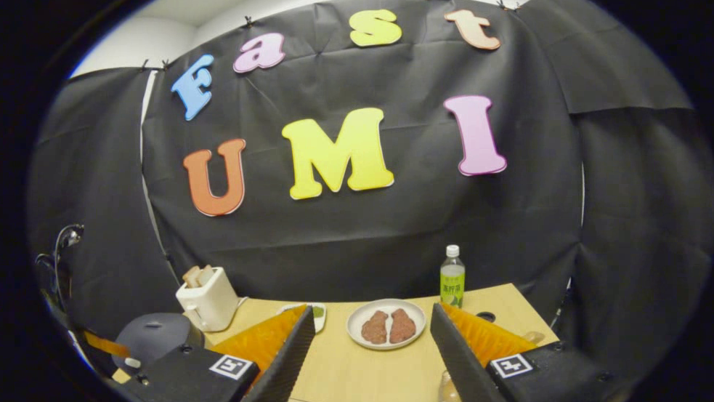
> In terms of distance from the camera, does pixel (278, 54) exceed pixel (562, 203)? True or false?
true
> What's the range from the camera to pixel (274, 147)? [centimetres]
75.8 centimeters
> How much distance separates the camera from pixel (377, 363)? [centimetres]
37.9 centimeters
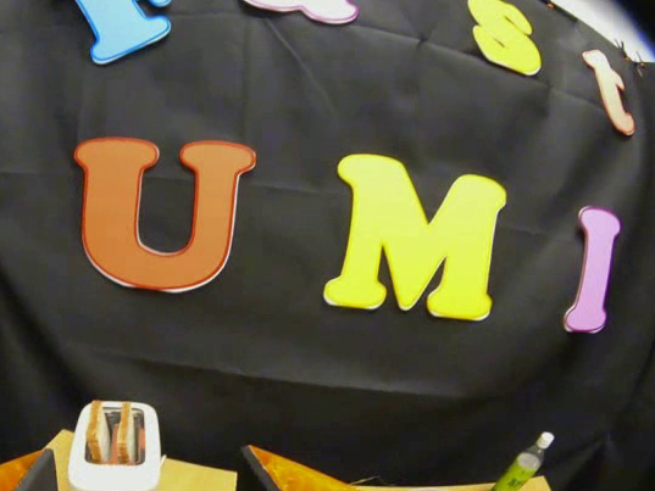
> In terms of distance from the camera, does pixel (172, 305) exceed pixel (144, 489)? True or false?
true
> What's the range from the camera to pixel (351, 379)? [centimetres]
66.7 centimeters
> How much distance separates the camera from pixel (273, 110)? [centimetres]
62.4 centimeters
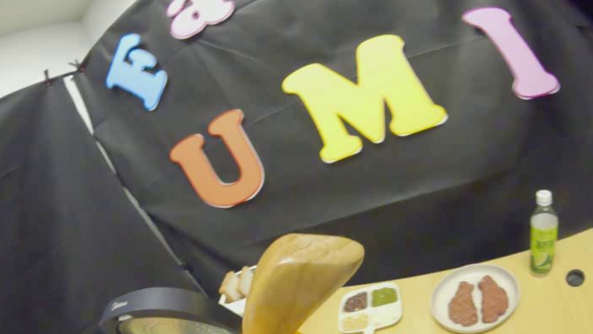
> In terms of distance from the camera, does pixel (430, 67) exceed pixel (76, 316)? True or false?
false
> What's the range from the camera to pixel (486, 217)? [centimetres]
60.5 centimeters
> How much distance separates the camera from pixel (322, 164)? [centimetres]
75.0 centimeters
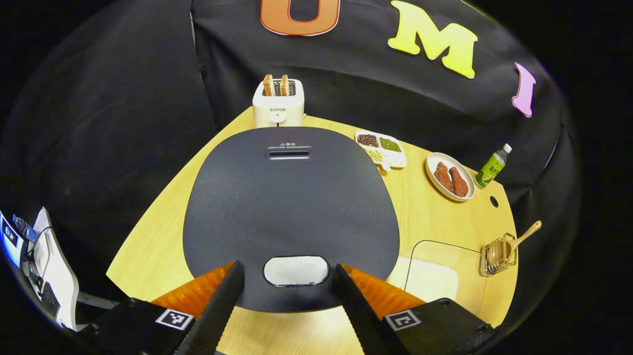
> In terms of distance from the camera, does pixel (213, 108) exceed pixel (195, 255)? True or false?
true
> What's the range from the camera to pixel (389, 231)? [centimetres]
15.5 centimeters
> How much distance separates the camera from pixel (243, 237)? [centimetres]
13.9 centimeters
